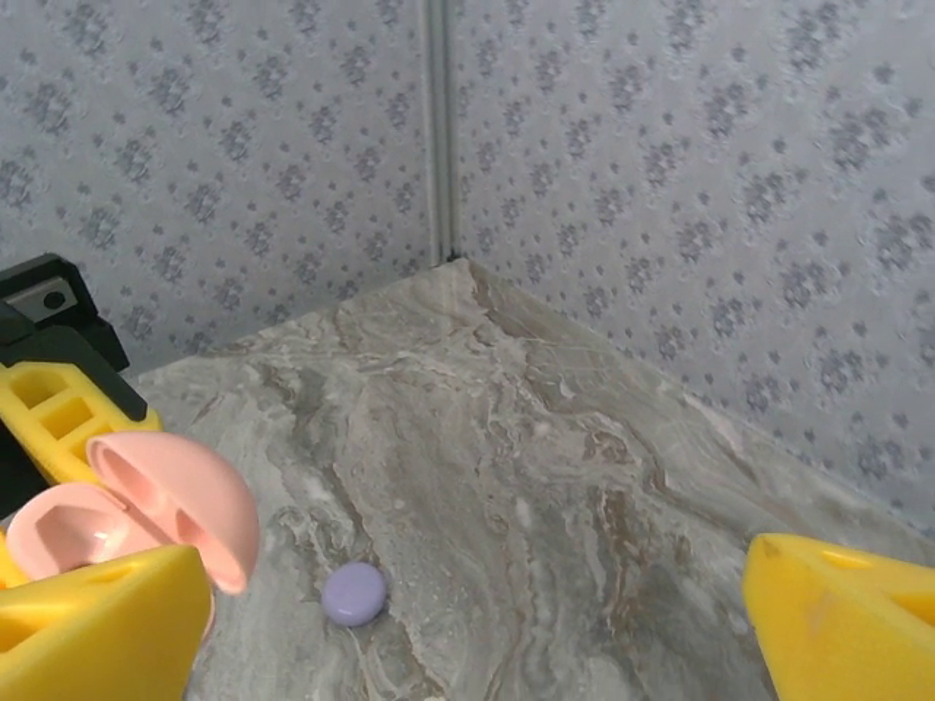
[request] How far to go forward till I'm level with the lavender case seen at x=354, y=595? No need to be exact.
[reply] approx. 24 centimetres
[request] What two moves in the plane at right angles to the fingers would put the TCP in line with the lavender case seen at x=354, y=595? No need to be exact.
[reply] 9 centimetres left, 29 centimetres down
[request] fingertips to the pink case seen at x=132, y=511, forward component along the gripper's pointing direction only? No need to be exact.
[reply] approx. 3 centimetres
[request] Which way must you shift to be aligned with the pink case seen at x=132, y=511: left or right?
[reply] left
